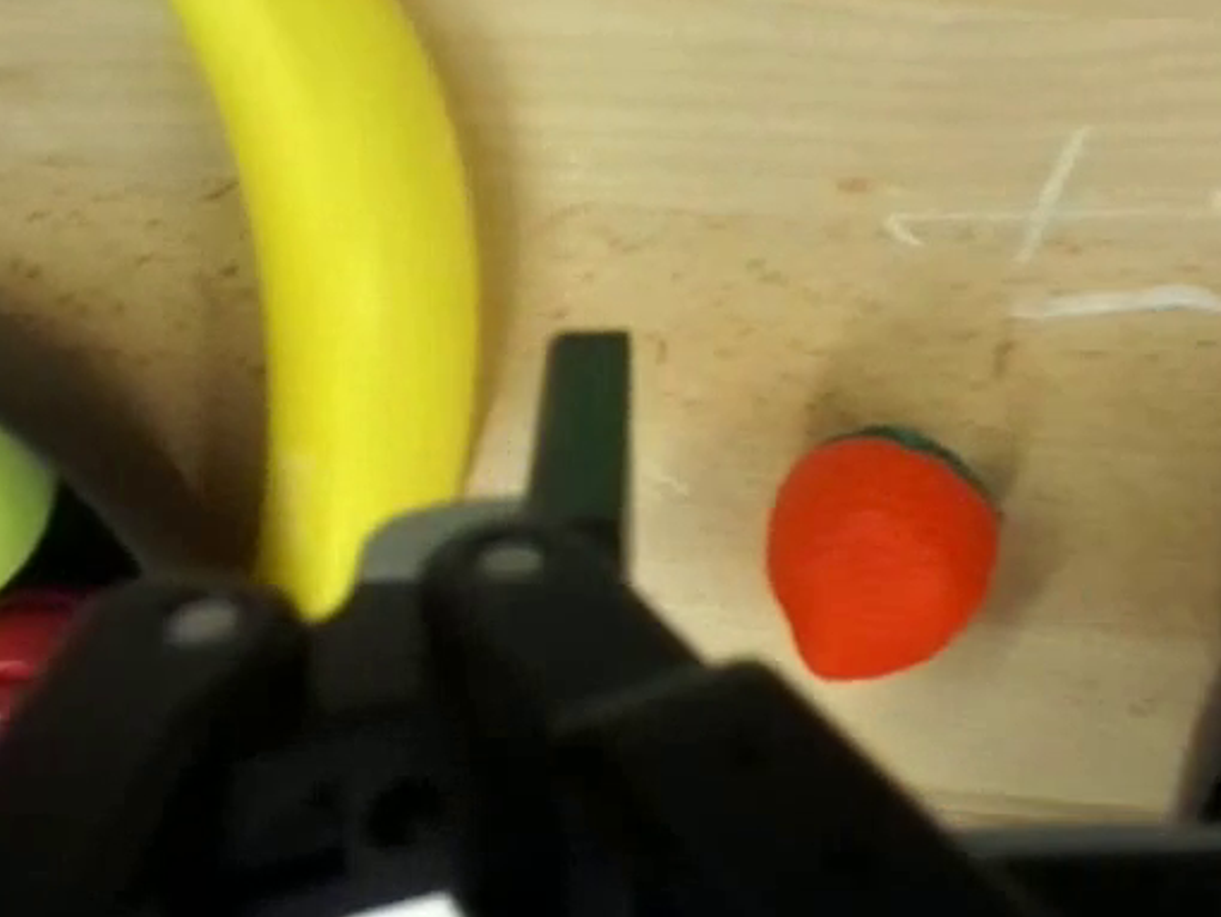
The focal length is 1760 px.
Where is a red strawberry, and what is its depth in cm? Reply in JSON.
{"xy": [879, 559], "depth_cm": 32.2}
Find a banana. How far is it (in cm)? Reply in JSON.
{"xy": [355, 207], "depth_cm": 30.7}
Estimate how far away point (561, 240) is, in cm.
34.6
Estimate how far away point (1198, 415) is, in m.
0.343
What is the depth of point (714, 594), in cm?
36.9
